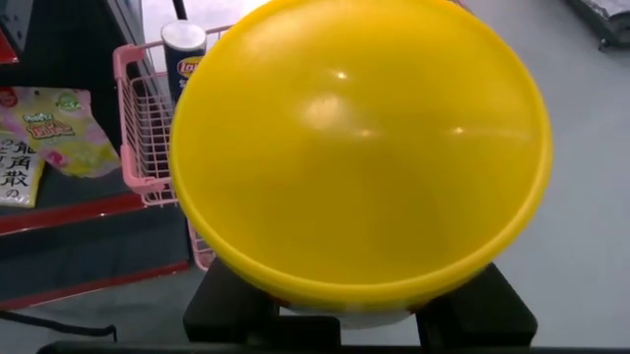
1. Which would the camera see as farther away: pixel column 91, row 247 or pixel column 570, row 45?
Pixel column 570, row 45.
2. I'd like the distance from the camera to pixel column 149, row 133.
64.2 cm.
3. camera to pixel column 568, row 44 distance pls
203.6 cm.
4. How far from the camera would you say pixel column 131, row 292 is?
105.3 cm.
